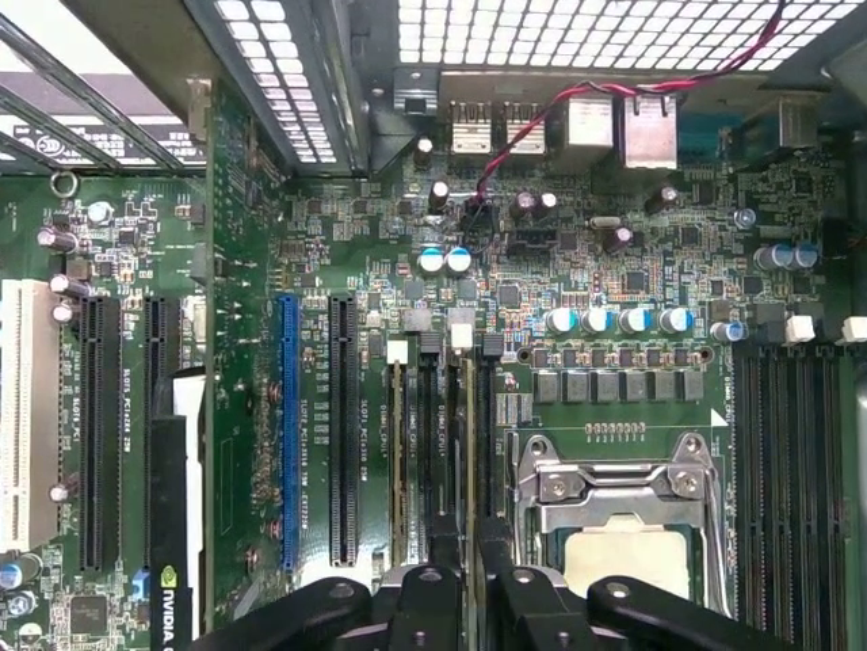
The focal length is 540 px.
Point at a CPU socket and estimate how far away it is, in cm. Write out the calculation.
Pixel: (627, 551)
Opposite edges: (514, 525), (720, 523)
Apparent size = √((720 − 514)² + (525 − 523)²) = 206 px
Actual size ≈ 7.2 cm
Depth = focal length × actual size / apparent size = 540 × 7.2 / 206 = 18.9 cm
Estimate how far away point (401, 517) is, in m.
0.182
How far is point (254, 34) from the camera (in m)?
0.103
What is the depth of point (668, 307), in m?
0.193
